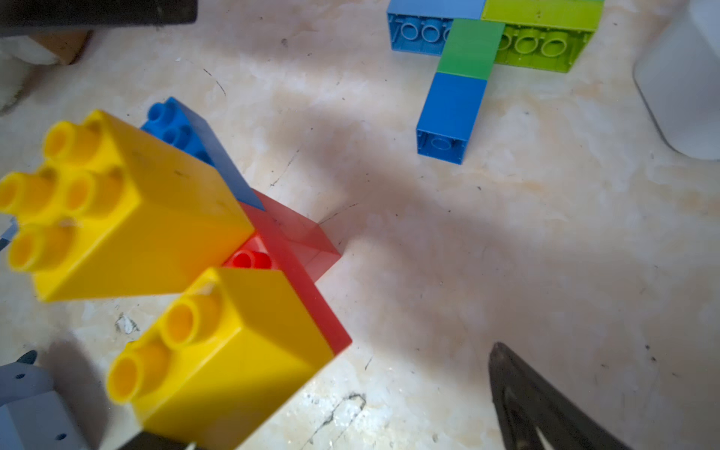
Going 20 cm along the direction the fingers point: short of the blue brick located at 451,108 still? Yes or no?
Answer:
No.
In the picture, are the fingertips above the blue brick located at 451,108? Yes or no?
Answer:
No.
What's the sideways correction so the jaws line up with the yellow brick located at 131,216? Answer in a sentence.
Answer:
Measured left/right from the fingertips, the yellow brick located at 131,216 sits 5.0 cm left.
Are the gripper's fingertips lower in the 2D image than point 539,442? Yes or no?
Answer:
No.
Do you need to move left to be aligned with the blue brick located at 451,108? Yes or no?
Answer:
No.
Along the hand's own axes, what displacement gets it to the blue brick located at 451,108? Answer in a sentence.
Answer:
Measured from the fingertips in the gripper's frame, the blue brick located at 451,108 lies 5.2 cm right, 7.7 cm up and 10.1 cm forward.
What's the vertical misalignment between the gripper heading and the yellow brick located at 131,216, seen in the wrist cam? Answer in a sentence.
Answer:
In the tool frame, the up-or-down offset from the tool line to the yellow brick located at 131,216 is 6.5 cm up.
